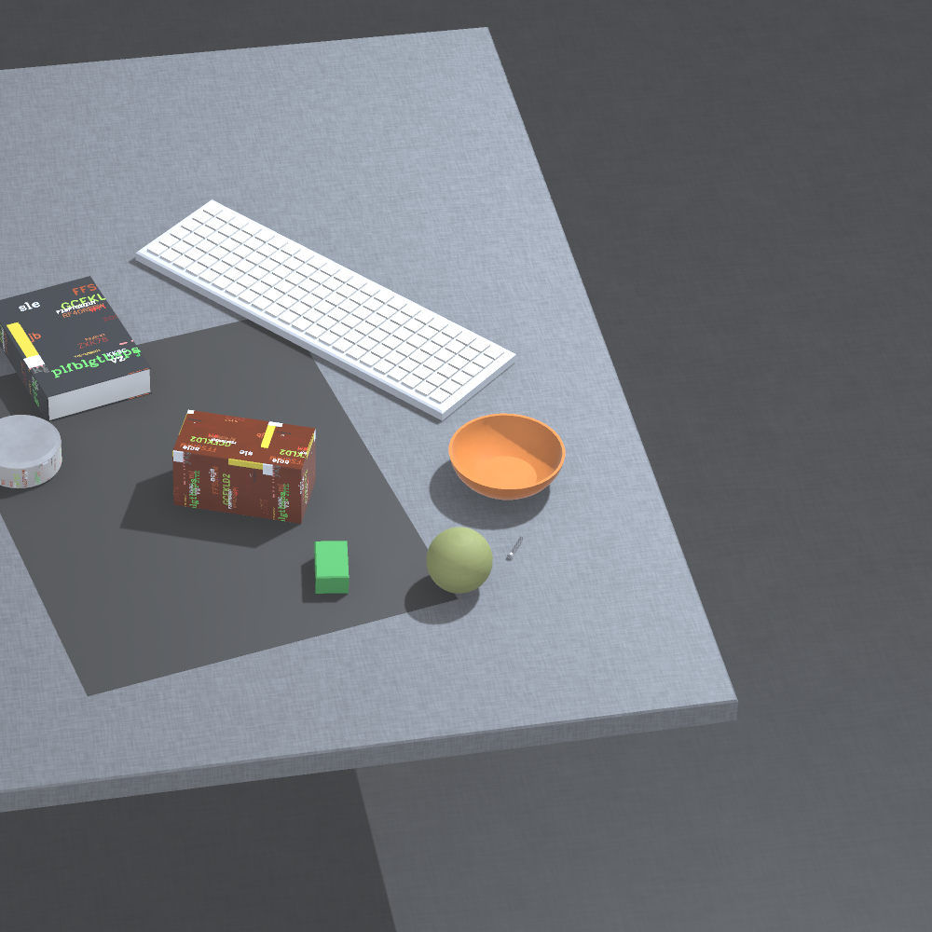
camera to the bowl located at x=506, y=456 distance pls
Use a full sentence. The bowl located at x=506, y=456 has a depth from the camera of 3.73 m.
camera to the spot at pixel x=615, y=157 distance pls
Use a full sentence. The spot at pixel x=615, y=157 has a depth from the camera of 5.34 m.
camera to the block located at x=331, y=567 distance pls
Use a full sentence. The block located at x=331, y=567 has a depth from the camera of 3.57 m.
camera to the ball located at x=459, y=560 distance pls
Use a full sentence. The ball located at x=459, y=560 has a depth from the camera of 3.53 m.
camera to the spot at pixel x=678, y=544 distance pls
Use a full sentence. The spot at pixel x=678, y=544 has a depth from the camera of 3.64 m.
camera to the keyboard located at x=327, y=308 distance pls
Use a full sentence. The keyboard located at x=327, y=308 has a depth from the camera of 3.89 m.
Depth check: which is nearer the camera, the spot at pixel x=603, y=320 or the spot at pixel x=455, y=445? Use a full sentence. Of the spot at pixel x=455, y=445 and the spot at pixel x=603, y=320, the one nearer the lens is the spot at pixel x=455, y=445.
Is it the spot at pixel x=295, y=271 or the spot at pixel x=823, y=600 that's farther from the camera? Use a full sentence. Between the spot at pixel x=295, y=271 and the spot at pixel x=823, y=600, the one lying at greater depth is the spot at pixel x=823, y=600.
